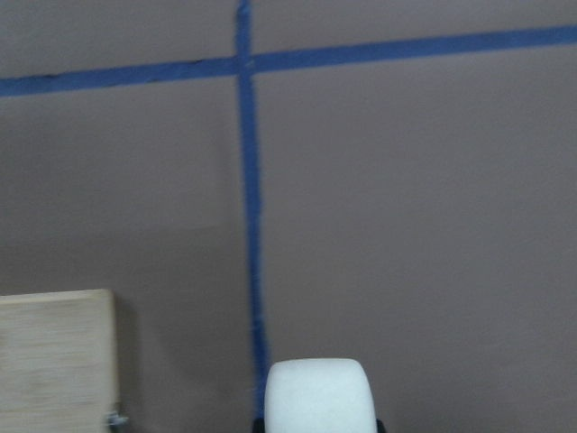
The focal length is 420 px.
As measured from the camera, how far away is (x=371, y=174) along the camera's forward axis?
229 mm

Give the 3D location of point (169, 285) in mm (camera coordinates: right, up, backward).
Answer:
(-64, -35, -224)

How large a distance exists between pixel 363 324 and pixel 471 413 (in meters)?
0.077

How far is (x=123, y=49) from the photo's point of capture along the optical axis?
22.5 cm

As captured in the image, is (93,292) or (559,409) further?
(559,409)

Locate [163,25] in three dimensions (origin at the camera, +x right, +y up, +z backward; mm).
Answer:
(-68, 104, -226)

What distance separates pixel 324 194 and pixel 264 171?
3.5cm

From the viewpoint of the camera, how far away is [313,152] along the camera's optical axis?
22.8 centimetres

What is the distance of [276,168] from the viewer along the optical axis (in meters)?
0.227

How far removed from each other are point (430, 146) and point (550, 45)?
3.45 inches

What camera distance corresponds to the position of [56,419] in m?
0.204

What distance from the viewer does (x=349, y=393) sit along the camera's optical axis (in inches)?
5.31

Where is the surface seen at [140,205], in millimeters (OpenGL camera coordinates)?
(-80, 7, -225)

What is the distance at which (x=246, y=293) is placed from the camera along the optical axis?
0.225 meters

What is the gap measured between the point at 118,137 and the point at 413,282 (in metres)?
0.178

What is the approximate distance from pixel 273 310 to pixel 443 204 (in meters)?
0.109

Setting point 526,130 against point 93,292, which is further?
point 526,130

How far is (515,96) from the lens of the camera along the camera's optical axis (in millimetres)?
231

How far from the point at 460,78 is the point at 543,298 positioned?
12.9 cm

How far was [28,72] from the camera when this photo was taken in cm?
22.5
